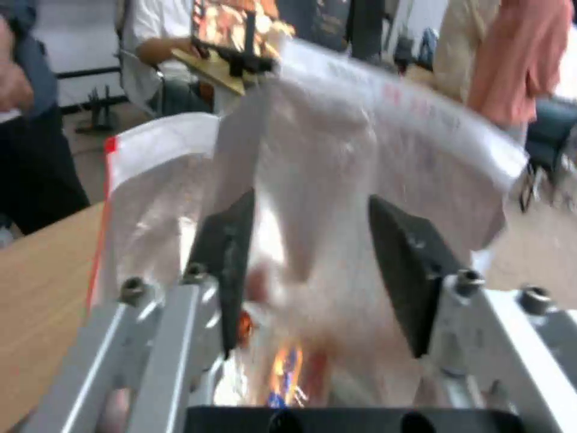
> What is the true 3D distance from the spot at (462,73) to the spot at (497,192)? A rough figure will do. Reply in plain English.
The distance from the spot at (462,73) to the spot at (497,192) is 1.8m.
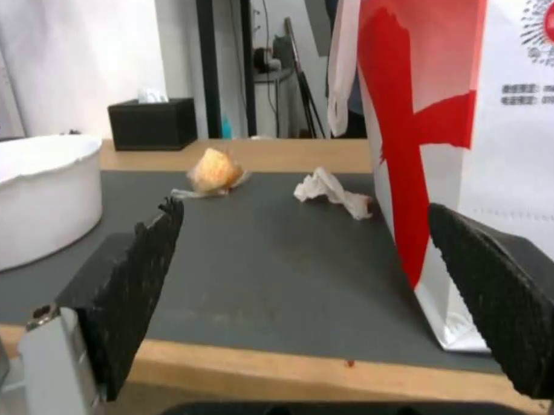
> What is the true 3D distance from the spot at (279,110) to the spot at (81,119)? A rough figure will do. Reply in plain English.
The distance from the spot at (279,110) to the spot at (81,119) is 1.3m.
